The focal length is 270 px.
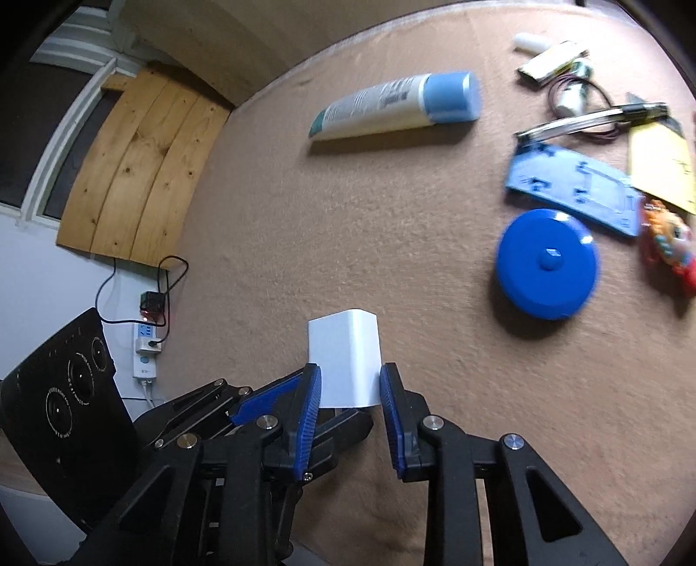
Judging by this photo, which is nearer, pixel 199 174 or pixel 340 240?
pixel 340 240

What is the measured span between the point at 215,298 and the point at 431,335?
9.50 inches

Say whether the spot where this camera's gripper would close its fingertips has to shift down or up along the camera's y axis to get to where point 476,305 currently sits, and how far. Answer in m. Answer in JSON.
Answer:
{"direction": "up", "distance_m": 0.035}

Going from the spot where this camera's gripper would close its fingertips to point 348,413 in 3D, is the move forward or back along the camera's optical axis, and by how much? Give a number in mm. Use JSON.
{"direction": "back", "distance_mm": 18}

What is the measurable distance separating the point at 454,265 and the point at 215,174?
1.346ft

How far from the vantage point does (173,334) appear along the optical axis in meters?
0.35

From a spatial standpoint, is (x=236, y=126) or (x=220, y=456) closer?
(x=220, y=456)

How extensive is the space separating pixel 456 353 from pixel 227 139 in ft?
1.60

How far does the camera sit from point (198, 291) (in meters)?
0.31

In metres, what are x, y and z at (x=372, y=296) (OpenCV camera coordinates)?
(0.013, -0.003, 0.155)

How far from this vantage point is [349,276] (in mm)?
167

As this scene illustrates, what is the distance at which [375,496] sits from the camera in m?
0.13

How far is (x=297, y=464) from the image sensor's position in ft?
0.22

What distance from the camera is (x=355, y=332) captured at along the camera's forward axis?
0.405ft

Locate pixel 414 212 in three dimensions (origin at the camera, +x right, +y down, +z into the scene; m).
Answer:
(0.038, -0.051, 0.146)

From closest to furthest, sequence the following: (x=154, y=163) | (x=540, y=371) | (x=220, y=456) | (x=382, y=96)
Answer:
(x=220, y=456), (x=540, y=371), (x=382, y=96), (x=154, y=163)

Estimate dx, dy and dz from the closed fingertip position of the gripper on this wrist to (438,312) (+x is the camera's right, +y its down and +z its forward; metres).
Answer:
(0.043, -0.031, 0.000)

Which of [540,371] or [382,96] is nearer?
[540,371]

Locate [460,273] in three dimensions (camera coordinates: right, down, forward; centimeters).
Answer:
(5.5, -1.4, 12.5)

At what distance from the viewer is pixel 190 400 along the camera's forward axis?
5.63 inches

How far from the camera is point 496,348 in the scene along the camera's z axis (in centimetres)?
10.9

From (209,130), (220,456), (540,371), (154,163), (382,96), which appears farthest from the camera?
(209,130)

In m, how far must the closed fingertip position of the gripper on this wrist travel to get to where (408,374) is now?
0.03

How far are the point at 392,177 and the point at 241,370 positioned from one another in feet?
0.65

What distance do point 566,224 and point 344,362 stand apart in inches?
4.67

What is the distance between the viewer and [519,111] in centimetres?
10.9

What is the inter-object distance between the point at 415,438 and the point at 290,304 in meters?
0.14
